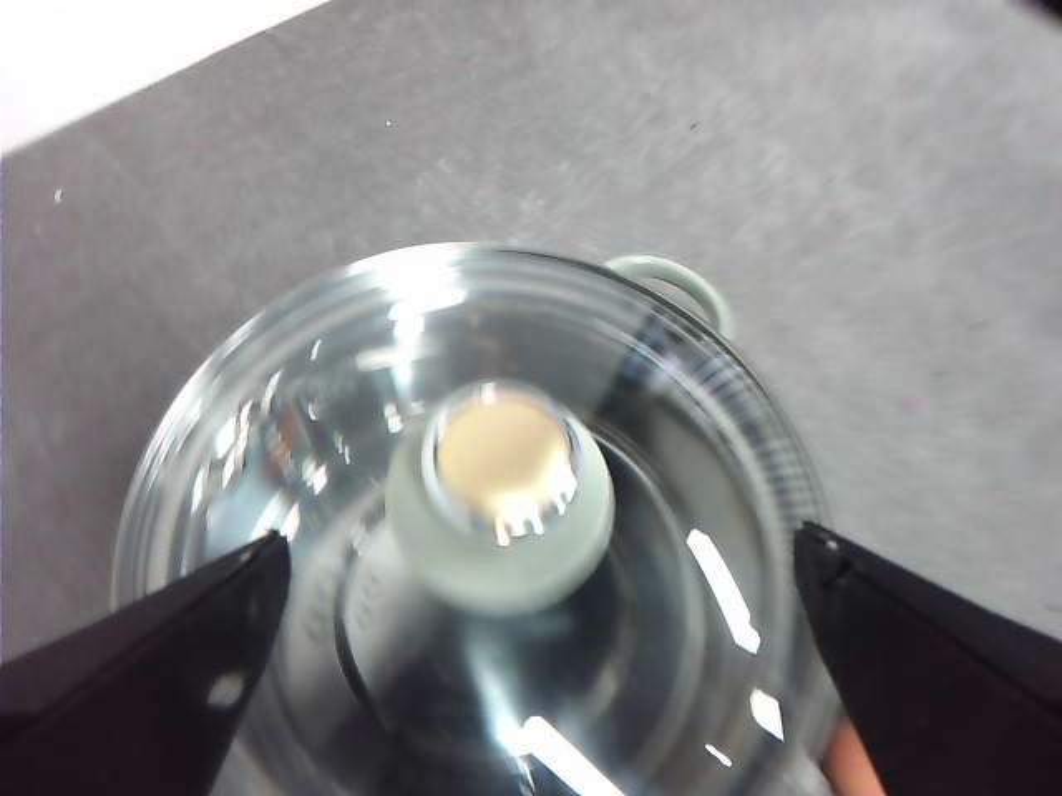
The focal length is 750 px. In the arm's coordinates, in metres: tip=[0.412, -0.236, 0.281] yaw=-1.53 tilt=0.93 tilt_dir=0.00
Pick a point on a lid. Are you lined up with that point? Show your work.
Lid: pixel (536, 493)
Where the gripper would land if it went straight down: (518, 750)
Offset right in the picture ≈ 0.003 m
Offset up in the picture ≈ 0.044 m
Picture right, in the arm's axes = (cos(yaw), sin(yaw)) = (cos(-1.53), sin(-1.53)) = (0.041, -0.999)
Picture up, in the arm's axes = (-sin(yaw), cos(yaw)) = (0.999, 0.041)
Move = offset right × picture right + offset up × picture up = 0.003 × (0.041, -0.999) + 0.044 × (0.999, 0.041) = (0.044, -0.001) m
Target = tip + move = (0.412, -0.236) + (0.044, -0.001) = (0.456, -0.237) m
Length of the move = √(0.044² + (-0.001)²) = 0.044 m
Lined up (within 0.02 m)? 0.044 ≥ 0.02, so no
